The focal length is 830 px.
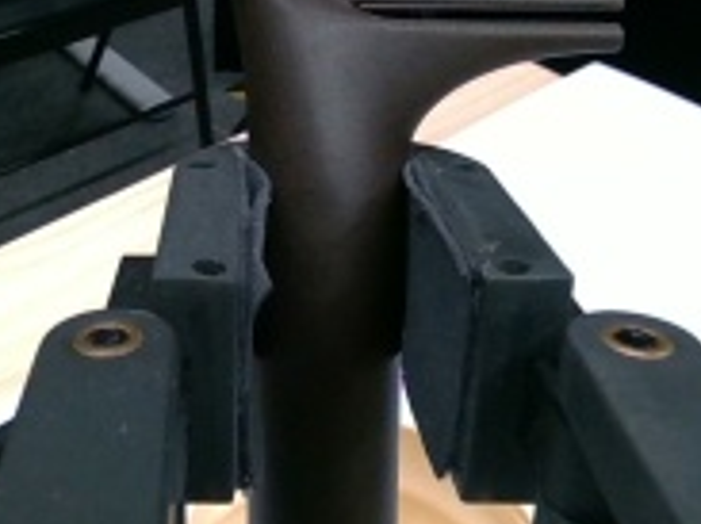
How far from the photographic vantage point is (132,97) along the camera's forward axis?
63.39 inches

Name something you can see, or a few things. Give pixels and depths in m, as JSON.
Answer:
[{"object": "dark comb", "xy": [327, 139], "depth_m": 0.100}]

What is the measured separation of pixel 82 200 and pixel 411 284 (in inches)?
54.26

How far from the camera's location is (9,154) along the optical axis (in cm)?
147.5

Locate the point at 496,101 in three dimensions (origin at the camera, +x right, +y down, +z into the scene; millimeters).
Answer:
(87, -98, 509)

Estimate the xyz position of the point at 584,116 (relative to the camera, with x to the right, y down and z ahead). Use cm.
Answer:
(13.6, -8.6, 49.9)

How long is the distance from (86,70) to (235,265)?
5.539 ft

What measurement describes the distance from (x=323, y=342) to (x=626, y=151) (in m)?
0.411

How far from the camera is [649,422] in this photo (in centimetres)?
6.7

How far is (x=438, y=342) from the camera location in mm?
91

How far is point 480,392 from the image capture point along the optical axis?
3.31 inches

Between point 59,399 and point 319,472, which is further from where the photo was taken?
point 319,472

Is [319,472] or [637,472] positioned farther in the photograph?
[319,472]

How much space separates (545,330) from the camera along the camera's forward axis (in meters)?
0.083

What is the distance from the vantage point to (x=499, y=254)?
8.5 centimetres

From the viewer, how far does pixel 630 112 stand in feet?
1.671

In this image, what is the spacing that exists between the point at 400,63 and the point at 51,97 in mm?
1670

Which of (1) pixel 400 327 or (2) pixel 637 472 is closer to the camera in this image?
(2) pixel 637 472
